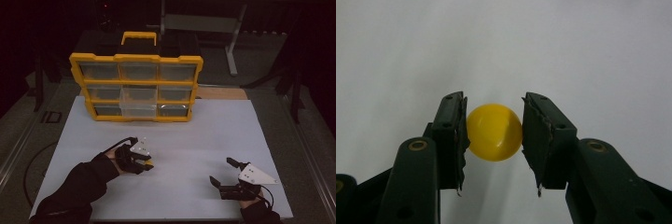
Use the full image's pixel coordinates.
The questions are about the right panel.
Quick one: is the small yellow ball located at (494,132) under 1.6 inches wide? Reply YES or NO.
YES.
